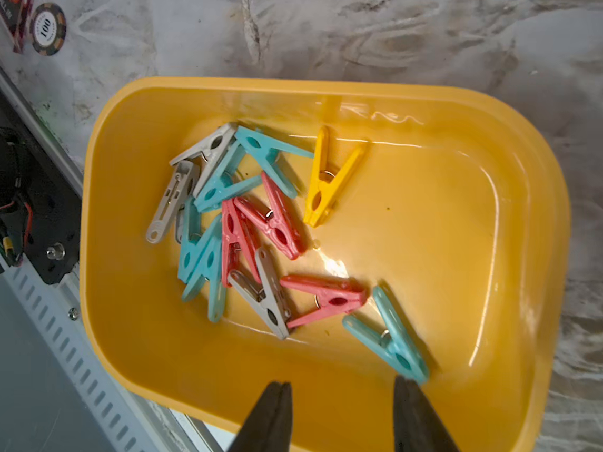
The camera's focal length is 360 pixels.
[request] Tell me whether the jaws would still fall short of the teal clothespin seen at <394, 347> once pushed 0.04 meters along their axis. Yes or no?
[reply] yes
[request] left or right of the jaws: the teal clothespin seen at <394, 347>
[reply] right
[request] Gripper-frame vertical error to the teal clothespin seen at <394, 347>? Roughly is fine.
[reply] down 0.08 meters
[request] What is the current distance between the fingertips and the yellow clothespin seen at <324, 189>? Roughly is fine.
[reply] approximately 0.13 meters
